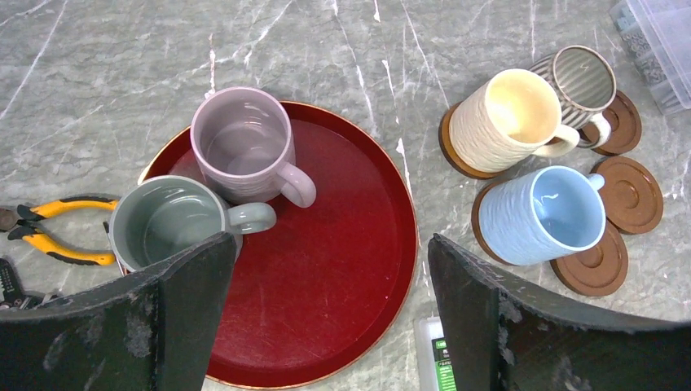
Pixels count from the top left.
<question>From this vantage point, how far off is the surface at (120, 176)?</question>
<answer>about 37.7 cm</answer>
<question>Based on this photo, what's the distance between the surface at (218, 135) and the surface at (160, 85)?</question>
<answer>about 10.0 cm</answer>
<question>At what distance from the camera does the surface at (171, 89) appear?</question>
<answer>about 41.0 cm</answer>
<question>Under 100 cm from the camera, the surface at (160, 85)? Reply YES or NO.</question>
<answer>YES</answer>
